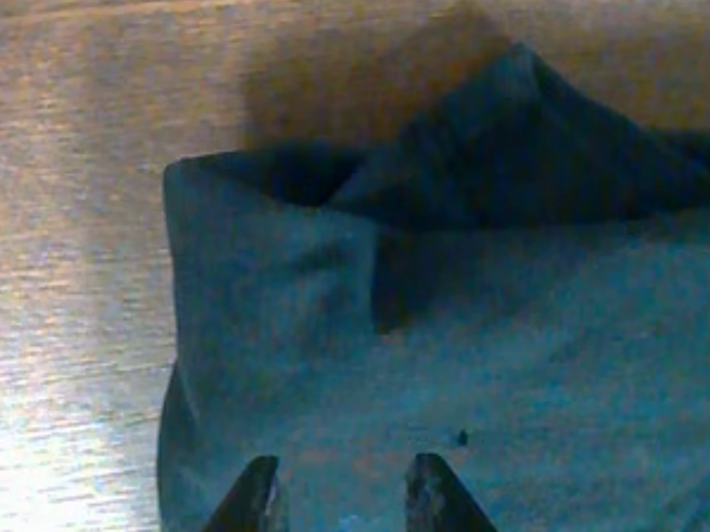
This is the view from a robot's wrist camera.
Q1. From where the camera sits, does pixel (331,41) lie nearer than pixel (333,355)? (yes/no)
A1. No.

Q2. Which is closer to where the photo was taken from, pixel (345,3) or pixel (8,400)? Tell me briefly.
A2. The nearer to the camera, of pixel (345,3) and pixel (8,400), is pixel (345,3).

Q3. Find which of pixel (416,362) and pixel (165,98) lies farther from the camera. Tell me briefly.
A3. When pixel (416,362) and pixel (165,98) are compared by camera distance, the farther is pixel (165,98).

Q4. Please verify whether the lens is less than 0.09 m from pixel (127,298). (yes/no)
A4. No.

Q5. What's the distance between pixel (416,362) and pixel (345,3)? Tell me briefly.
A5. The Euclidean distance from pixel (416,362) to pixel (345,3) measures 0.077 m.

